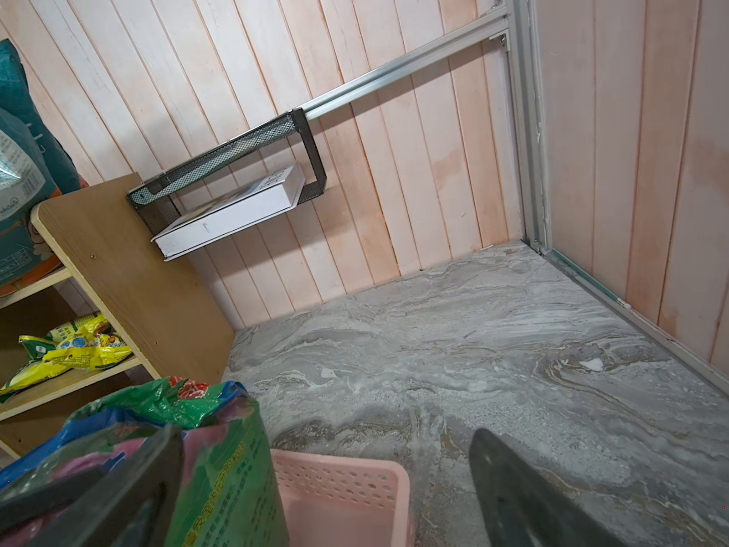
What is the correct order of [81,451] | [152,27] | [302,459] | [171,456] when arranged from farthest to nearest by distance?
[152,27]
[302,459]
[81,451]
[171,456]

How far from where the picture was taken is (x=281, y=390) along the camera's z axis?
52.8 centimetres

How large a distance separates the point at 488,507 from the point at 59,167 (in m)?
0.627

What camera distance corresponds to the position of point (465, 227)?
0.690m

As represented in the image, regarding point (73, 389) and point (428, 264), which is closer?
point (73, 389)

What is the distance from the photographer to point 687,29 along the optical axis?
1.098 feet

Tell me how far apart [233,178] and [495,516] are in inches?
25.91

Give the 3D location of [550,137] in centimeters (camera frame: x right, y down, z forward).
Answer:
(31.4, -21.9, 56.9)

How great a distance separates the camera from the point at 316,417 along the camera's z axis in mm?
462

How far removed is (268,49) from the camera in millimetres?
544

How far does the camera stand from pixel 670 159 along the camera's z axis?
0.389 meters

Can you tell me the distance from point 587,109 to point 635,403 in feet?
1.195

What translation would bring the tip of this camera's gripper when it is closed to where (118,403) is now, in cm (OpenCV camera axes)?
(-14.0, 2.5, 7.7)

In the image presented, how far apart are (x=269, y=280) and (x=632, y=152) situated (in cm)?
65.1

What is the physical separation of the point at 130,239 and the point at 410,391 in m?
0.492

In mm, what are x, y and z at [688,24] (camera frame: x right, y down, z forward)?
(305, -221, 333)

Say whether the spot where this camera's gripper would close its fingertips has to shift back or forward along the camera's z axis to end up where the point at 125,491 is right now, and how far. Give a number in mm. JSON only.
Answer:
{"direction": "back", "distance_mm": 37}

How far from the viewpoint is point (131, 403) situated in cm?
17.7

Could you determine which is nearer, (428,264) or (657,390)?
(657,390)

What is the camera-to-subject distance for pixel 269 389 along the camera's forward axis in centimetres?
53.8

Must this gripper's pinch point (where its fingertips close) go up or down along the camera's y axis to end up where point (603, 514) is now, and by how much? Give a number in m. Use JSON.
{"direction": "down", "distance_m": 0.145}

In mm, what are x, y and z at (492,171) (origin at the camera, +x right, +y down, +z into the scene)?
(249, -190, 645)

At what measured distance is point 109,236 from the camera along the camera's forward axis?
0.415 m

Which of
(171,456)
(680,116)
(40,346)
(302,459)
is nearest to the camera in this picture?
(171,456)

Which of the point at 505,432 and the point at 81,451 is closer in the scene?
the point at 81,451

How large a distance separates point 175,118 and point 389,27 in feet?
1.456

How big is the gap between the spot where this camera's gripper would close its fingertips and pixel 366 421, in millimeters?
367
